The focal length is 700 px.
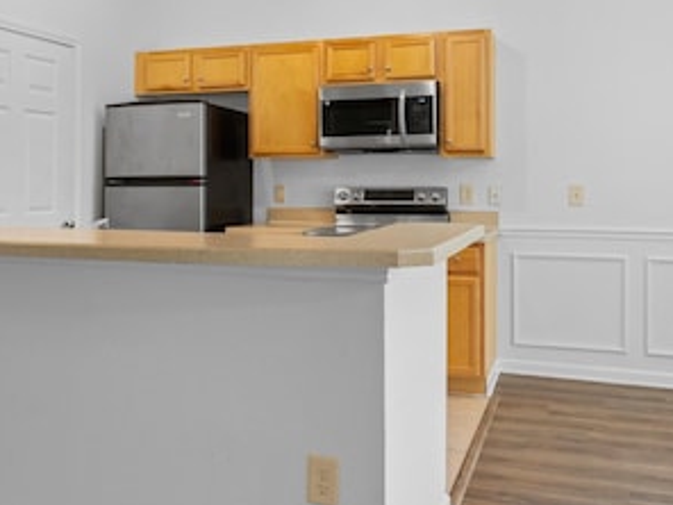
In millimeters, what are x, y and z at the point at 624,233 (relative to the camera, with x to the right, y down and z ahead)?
(1673, -121, 4021)

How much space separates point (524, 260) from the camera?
4244 mm

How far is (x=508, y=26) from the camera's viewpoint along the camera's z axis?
13.6 feet

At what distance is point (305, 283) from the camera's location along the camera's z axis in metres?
1.72

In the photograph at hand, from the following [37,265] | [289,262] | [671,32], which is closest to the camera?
[289,262]

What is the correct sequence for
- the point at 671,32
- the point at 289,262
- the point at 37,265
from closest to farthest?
the point at 289,262 → the point at 37,265 → the point at 671,32

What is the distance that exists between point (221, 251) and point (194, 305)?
276mm

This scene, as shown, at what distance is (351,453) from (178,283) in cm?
62

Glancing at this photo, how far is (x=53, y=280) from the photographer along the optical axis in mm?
2014

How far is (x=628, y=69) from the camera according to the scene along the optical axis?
3.94 metres

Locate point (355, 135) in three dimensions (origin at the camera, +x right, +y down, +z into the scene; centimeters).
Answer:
(12, -71, 414)

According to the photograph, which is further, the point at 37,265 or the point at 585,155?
the point at 585,155

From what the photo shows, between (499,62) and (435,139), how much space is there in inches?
26.9

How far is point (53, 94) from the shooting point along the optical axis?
401cm

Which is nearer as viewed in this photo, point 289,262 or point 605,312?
point 289,262

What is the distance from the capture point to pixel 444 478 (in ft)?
8.11

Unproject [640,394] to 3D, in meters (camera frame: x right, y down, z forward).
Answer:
(1.68, 0.77, 3.90)

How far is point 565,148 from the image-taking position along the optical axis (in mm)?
4107

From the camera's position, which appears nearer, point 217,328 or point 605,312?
point 217,328

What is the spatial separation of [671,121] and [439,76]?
1347 mm

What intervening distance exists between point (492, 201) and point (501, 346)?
2.92 ft

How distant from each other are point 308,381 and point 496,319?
8.98ft

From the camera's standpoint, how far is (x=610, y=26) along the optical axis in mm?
3950
